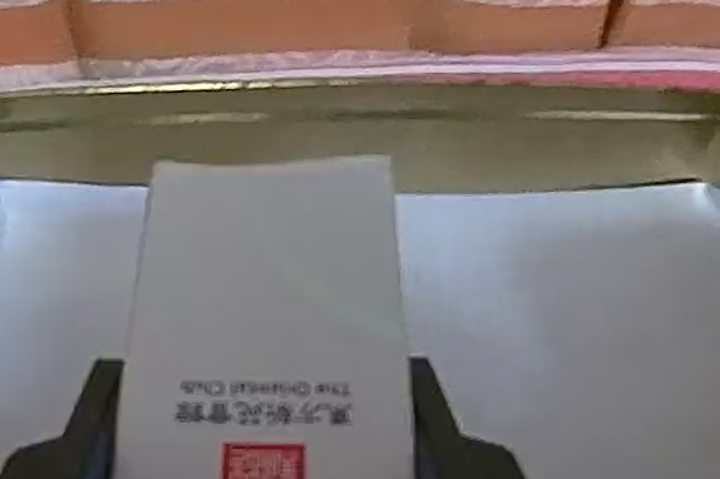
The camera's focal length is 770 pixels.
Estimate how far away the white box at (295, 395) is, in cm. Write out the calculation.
True size: about 3.9 cm
Endpoints: (121, 395), (410, 395)
Size in pixels = 410 - 121 = 289 px
Distance = focal length * true size / size in pixels = 770 * 3.9 / 289 = 10.4 cm
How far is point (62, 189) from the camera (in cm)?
24.7
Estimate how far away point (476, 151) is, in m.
0.26
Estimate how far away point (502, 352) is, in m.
0.21
